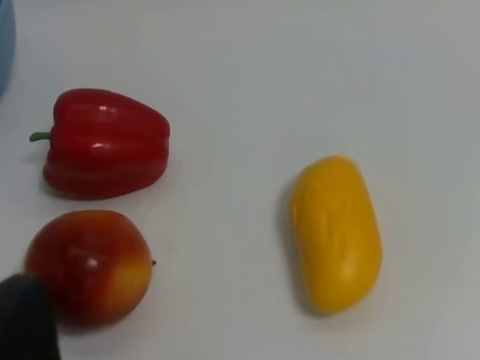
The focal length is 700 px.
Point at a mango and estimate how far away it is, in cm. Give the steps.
Position in the image: (334, 234)
Opposite edges: (320, 159), (350, 308)
Size in the image = sqrt((350 - 320)^2 + (308 - 159)^2) = 152 px
True size ≈ 11.1 cm
Distance = focal length * true size / size in the image = 700 * 11.1 / 152 = 51.1 cm
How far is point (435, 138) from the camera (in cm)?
58.1
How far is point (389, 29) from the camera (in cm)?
66.1
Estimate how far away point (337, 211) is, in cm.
48.2
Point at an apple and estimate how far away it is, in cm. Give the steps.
Position in the image: (87, 267)
Opposite edges: (58, 217), (127, 314)
Size in the image = sqrt((127 - 58)^2 + (314 - 217)^2) = 119 px
True size ≈ 7.6 cm
Distance = focal length * true size / size in the image = 700 * 7.6 / 119 = 44.7 cm
